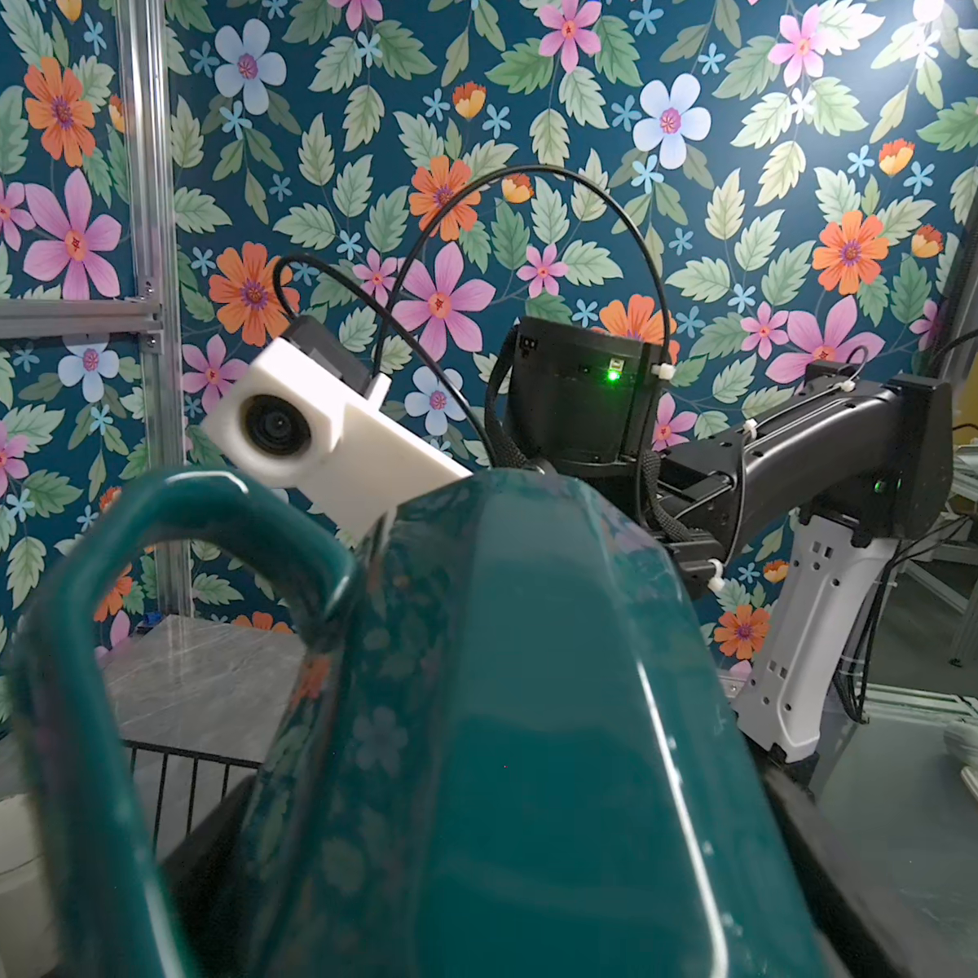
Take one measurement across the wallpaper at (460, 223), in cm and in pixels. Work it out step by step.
Physical size ~ 97.3 cm
Endpoints: (177, 223), (961, 223)
Size in the image = 961 - 177 = 784 px
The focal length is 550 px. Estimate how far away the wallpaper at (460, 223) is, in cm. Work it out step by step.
Distance = focal length * physical size / size in the image = 550 * 97.3 / 784 = 68.3 cm
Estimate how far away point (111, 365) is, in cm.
67.9
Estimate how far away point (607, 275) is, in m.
0.689
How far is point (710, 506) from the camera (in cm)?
28.9
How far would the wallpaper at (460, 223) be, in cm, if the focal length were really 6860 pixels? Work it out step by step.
Distance = focal length * physical size / size in the image = 6860 * 97.3 / 784 = 851.4 cm
